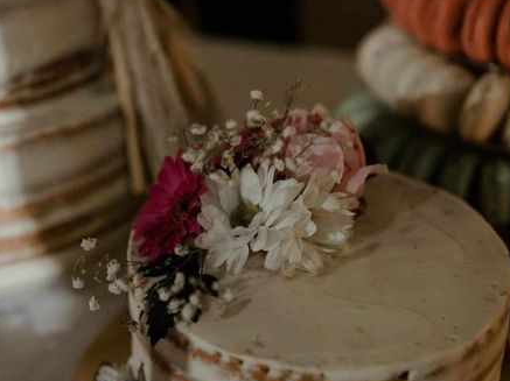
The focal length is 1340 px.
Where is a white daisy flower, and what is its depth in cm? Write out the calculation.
Position in the image: (244, 214)
Endpoints: (205, 263), (276, 170)
Apparent size = sqrt((276 - 205)**2 + (263 - 170)**2) = 117 px
Physical size ~ 5.0 cm
Distance from the camera = focal length * physical size / apparent size = 1340 * 5.0 / 117 = 57.3 cm
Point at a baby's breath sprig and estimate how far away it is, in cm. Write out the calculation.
Position in the image: (98, 274)
Endpoints: (81, 244), (118, 294)
Apparent size = sqrt((118 - 81)**2 + (294 - 244)**2) = 62 px
Physical size ~ 3.0 cm
Distance from the camera = focal length * physical size / apparent size = 1340 * 3.0 / 62 = 64.8 cm
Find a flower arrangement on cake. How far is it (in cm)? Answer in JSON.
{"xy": [188, 258], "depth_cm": 57.6}
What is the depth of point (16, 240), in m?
0.732
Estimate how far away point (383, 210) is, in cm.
62.9
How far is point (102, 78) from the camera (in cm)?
73.3
